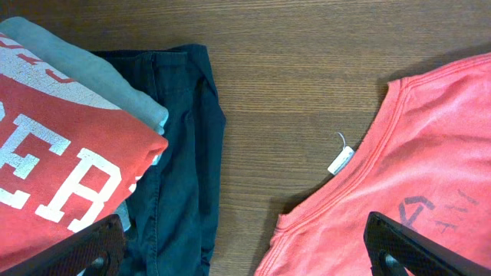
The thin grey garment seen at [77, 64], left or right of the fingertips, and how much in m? 0.137 metres to the left.
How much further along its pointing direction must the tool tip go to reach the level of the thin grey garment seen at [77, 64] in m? 0.136 metres.
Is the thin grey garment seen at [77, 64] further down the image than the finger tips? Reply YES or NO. NO.
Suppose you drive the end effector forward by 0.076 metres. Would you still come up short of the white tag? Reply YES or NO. YES.
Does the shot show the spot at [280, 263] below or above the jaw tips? Below.
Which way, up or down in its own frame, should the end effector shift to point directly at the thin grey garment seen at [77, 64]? Up.
